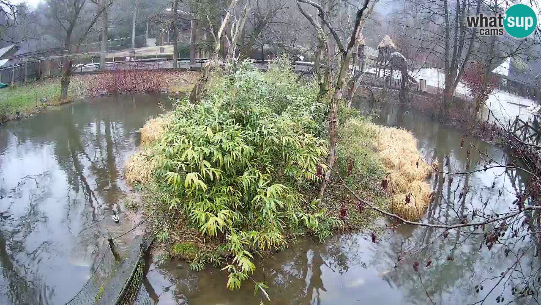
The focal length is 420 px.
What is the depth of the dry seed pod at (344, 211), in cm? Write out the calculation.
Endpoints: (343, 203), (343, 220)
Actual size: about 15.1 cm
Size in pixels = 220 - 203 = 17 px
Depth = focal length * actual size / size in pixels = 420 * 15.1 / 17 = 373.1 cm
